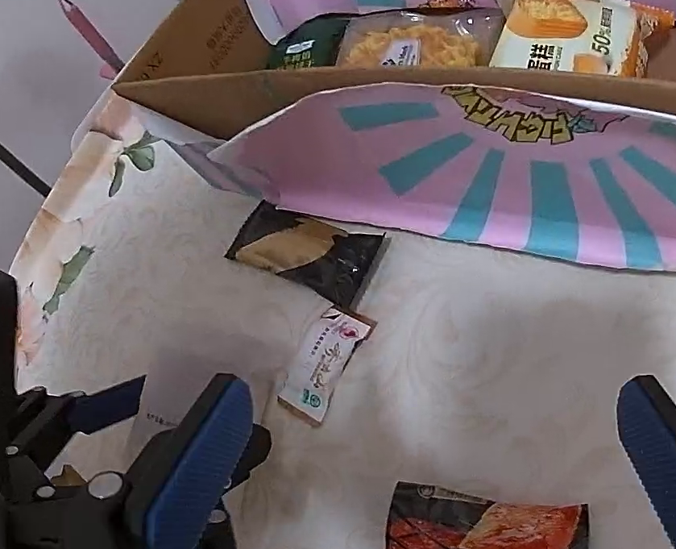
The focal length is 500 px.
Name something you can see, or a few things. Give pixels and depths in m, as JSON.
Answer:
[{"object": "box", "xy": [512, 182], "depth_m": 0.178}, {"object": "table", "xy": [592, 343], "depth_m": 0.182}, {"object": "white-and-orange pack", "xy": [568, 37], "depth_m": 0.185}, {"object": "dark green pack", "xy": [304, 45], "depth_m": 0.313}]

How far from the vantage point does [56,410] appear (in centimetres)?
20.0

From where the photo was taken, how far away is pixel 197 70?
29.3 centimetres

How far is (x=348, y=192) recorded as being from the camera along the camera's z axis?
240mm

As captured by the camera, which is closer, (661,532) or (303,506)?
(661,532)

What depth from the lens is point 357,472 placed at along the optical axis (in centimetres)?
20.1

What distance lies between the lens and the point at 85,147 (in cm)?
40.3

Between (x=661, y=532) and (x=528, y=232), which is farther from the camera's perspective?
(x=528, y=232)

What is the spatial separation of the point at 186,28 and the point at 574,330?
0.929 ft

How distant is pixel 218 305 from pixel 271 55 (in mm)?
186

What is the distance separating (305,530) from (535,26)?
25.1 cm

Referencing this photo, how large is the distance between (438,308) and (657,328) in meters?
0.097

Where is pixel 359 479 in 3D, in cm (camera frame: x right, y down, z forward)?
(0.7, 8.8, 19.9)

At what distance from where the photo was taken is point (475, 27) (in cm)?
27.8

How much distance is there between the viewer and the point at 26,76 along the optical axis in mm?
697

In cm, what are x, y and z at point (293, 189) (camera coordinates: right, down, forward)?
(-2.5, -4.5, 26.5)

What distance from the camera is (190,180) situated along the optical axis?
1.131 ft

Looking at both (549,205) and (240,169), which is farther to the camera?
(240,169)
